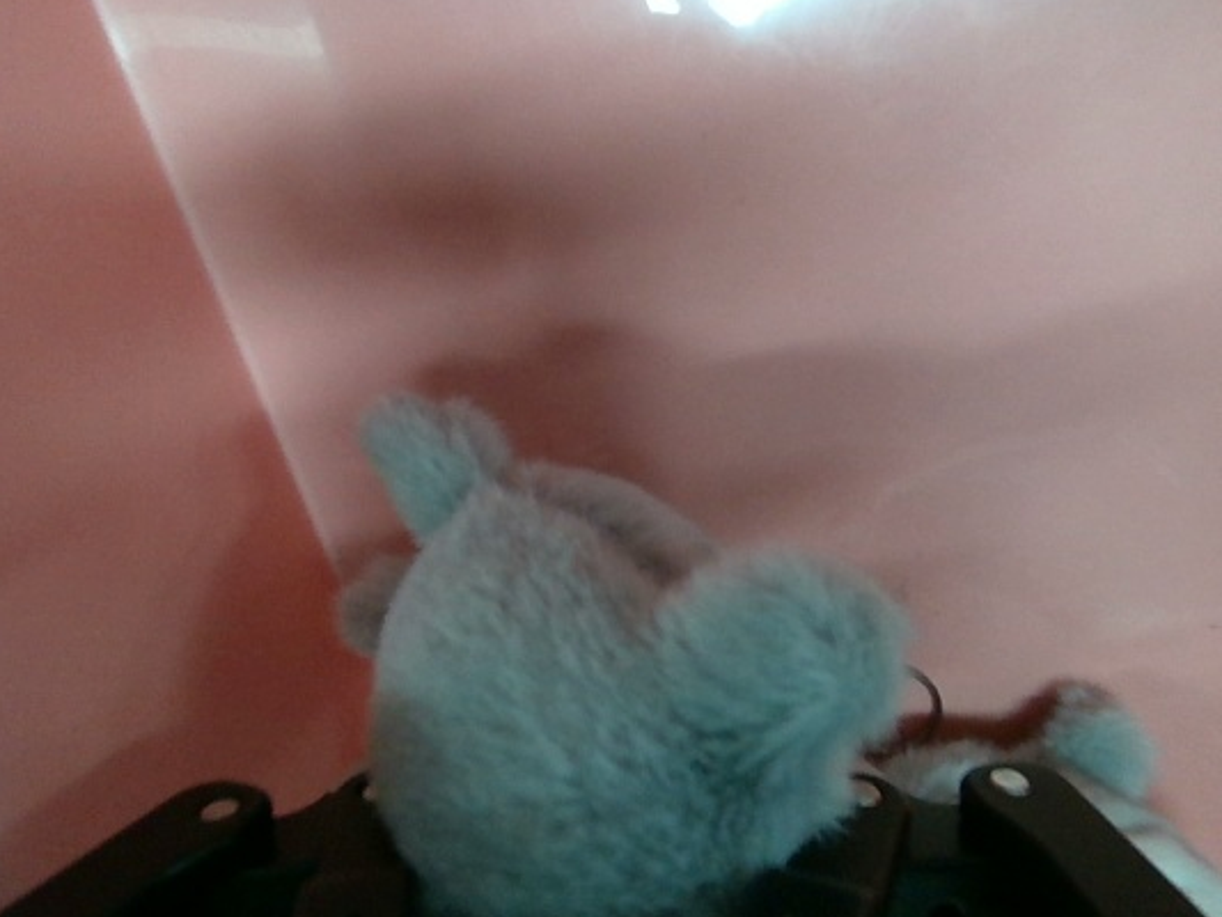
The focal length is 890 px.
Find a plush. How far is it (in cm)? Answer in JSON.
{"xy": [624, 709], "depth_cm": 9.7}
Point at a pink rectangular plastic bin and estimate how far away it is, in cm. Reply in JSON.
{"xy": [899, 198], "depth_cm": 15.2}
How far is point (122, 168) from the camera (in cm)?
15.0
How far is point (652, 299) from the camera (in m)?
0.16
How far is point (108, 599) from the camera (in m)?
0.13
